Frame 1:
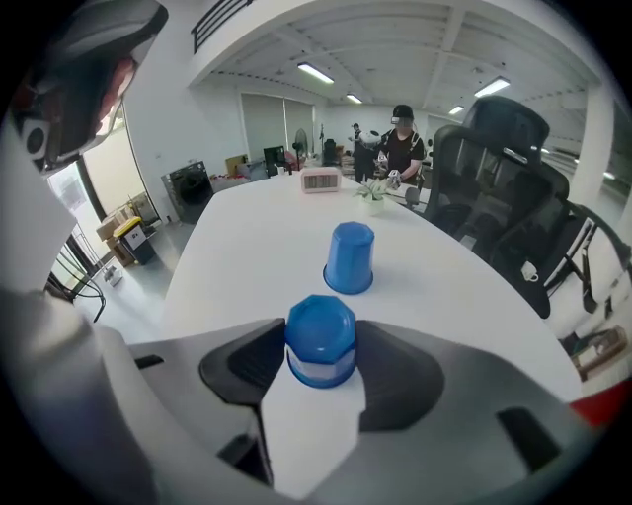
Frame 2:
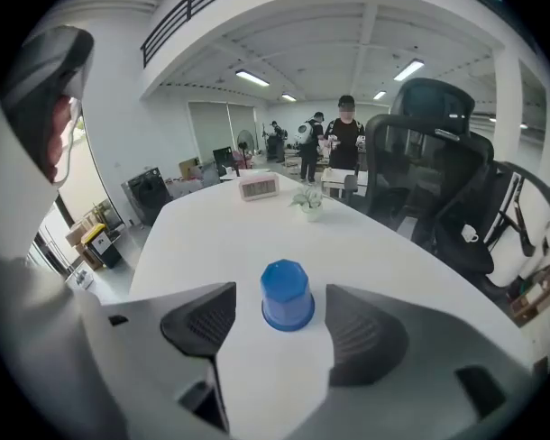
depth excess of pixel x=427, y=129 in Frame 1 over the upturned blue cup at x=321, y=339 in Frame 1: 3.42 metres
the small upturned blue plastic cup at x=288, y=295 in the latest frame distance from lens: 0.11 metres
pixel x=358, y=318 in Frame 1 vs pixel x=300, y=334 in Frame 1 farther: pixel x=358, y=318 in Frame 1
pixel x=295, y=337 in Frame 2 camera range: 0.14 metres
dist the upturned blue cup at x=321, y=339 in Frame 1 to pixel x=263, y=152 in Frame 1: 4.69 metres
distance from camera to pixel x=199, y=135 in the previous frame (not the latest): 2.06 metres
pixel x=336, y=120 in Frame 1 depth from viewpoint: 4.58 metres
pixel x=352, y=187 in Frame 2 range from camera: 0.73 metres
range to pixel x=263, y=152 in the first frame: 3.56 metres
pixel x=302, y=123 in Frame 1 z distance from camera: 4.29 metres
